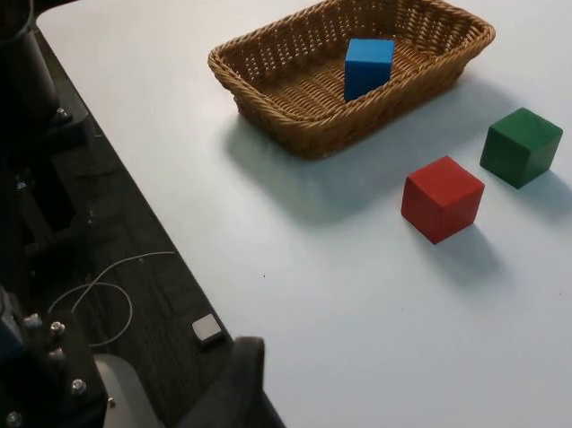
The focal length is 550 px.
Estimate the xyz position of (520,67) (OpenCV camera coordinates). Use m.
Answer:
(0.289, -0.181, 0.689)

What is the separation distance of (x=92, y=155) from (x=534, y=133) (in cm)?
150.9

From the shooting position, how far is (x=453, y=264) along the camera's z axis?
1.573 feet

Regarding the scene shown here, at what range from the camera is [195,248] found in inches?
20.01

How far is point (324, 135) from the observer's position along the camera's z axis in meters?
0.559

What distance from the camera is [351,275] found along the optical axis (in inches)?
18.77

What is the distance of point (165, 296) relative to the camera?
136.5cm

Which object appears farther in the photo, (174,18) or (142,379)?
(142,379)

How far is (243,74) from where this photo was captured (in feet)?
2.170

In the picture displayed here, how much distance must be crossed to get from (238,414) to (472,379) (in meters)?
0.365

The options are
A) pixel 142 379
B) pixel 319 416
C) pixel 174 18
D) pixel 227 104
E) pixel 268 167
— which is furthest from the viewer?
pixel 142 379

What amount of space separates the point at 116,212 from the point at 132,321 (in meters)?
0.391

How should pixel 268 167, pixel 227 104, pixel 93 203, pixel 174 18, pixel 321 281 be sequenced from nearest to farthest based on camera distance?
pixel 321 281, pixel 268 167, pixel 227 104, pixel 174 18, pixel 93 203

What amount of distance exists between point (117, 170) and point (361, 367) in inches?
56.58

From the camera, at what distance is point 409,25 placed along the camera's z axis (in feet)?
2.380

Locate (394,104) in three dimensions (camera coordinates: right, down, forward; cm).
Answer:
(11.7, -11.8, 59.7)

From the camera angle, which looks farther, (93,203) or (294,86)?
(93,203)

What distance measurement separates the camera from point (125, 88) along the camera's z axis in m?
0.705

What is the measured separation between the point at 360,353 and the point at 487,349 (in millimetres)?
96

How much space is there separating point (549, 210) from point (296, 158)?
0.829ft

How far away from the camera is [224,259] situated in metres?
0.497

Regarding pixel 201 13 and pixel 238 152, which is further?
pixel 201 13

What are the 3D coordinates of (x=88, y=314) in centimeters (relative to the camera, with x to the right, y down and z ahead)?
(-48.2, 24.6, 133.9)
